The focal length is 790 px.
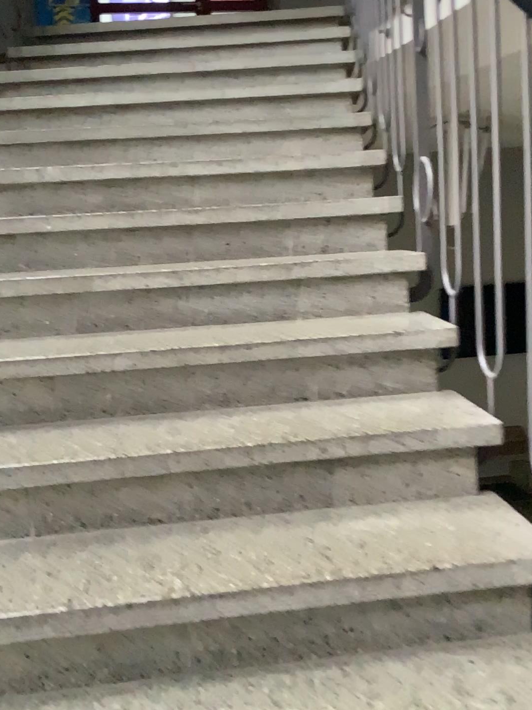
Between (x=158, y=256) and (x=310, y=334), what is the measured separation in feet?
2.00

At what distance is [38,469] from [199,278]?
2.60ft

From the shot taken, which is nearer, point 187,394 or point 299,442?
point 299,442

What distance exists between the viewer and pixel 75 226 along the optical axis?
242 centimetres

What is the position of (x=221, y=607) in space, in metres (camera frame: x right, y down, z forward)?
(-0.07, 0.42, 1.30)

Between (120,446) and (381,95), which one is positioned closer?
(120,446)

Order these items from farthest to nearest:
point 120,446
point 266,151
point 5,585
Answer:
point 266,151
point 120,446
point 5,585

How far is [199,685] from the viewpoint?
131 cm

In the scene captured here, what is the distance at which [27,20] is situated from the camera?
13.9 ft

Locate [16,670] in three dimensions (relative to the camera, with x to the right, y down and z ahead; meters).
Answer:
(-0.42, 0.53, 1.33)

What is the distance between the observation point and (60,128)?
307 cm

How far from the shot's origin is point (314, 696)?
126cm

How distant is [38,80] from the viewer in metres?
3.53

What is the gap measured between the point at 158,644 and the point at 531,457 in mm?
767

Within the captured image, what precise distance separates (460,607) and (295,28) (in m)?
3.26

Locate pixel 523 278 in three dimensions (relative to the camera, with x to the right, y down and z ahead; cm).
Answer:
(50, -15, 151)

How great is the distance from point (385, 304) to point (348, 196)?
1.68 feet

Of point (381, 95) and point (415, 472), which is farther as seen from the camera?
point (381, 95)

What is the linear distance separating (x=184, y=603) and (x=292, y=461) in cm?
40

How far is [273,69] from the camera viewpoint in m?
3.43

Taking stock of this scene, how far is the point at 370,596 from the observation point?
1.32m

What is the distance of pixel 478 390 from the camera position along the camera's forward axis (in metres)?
1.84

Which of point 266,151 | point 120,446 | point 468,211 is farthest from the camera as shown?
point 266,151
